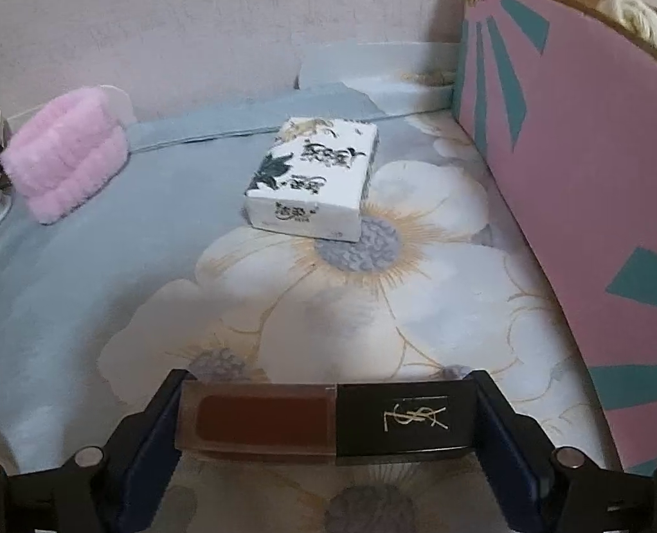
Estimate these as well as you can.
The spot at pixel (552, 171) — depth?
12.1 cm
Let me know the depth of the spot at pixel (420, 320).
14.0 cm
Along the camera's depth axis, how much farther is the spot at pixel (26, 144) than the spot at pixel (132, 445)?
6.6 cm
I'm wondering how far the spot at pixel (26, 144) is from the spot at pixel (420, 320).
19.1 cm
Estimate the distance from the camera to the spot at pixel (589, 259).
10.9 cm
